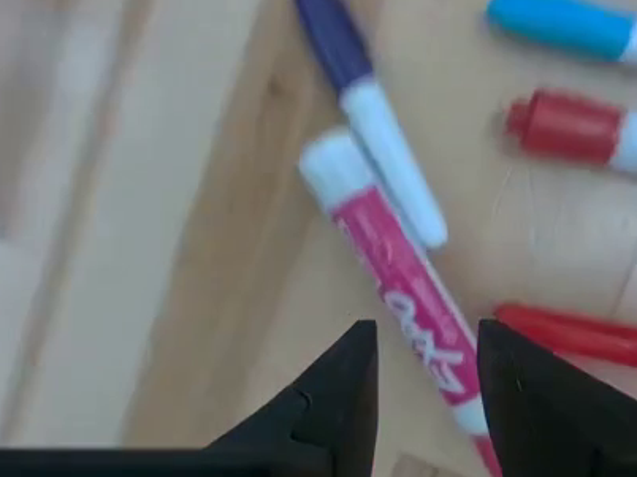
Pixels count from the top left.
how much do we translate the arm in the plane at right angles to the fingers to target the white marker seen at [550, 16]
I need it in centimeters. -> 4 to the right, 7 up
Check whether the pink marker seen at [338, 175] sits less than 9 centimetres away from the jaw tips. Return a boolean. -> True
Robot, how far forward along the gripper's axis is the white marker seen at [550, 16] from your fingertips? I need it in centimeters. -> 5
